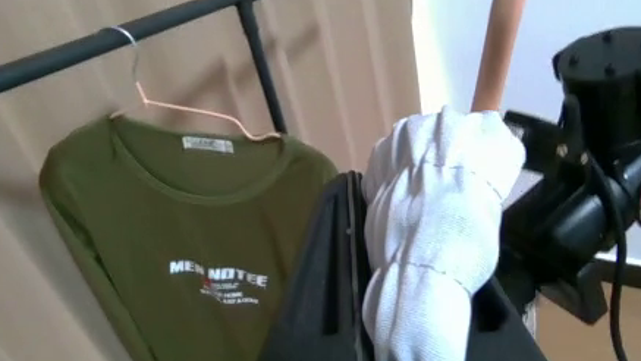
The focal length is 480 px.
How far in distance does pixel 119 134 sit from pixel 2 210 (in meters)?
0.197

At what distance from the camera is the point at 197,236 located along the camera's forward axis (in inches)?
19.23

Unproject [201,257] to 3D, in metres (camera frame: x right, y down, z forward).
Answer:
(-0.123, 0.081, 0.494)

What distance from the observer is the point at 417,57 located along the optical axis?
4.702ft

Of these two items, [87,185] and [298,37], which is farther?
[298,37]

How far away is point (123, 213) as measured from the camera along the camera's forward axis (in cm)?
49.2

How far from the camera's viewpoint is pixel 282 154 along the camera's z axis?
46.9 cm

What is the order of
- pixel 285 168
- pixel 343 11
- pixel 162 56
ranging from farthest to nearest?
pixel 343 11
pixel 162 56
pixel 285 168

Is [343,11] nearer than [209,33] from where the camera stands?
No

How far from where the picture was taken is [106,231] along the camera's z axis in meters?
0.496

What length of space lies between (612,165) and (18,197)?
0.612m

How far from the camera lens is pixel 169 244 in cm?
49.3

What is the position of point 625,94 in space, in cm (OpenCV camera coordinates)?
(19.2, -5.4, 29.0)

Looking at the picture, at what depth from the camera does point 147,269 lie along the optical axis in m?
0.505

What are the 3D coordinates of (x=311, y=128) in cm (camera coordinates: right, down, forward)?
(-1.7, -11.1, 103.6)

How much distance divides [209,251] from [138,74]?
0.333m

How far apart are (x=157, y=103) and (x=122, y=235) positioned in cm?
27.4

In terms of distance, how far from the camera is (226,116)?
81.9cm

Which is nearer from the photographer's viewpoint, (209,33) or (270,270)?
(270,270)

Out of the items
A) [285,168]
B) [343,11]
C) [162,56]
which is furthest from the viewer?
[343,11]

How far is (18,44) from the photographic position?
0.541 m

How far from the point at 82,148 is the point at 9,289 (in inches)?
8.93

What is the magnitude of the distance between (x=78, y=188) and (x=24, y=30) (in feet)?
0.643
